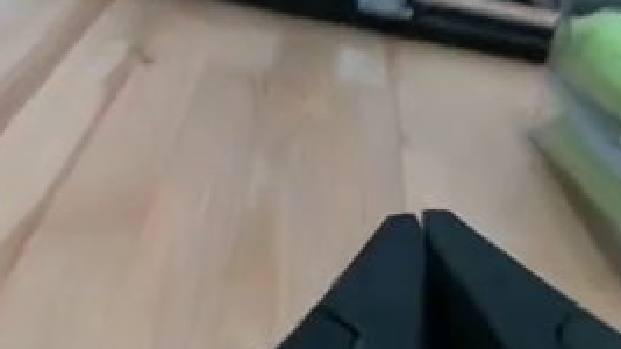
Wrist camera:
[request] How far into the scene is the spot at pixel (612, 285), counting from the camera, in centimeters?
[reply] 41.0
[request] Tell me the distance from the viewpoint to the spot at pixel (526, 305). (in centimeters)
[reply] 7.5
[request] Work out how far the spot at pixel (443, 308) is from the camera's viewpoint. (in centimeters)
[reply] 8.6
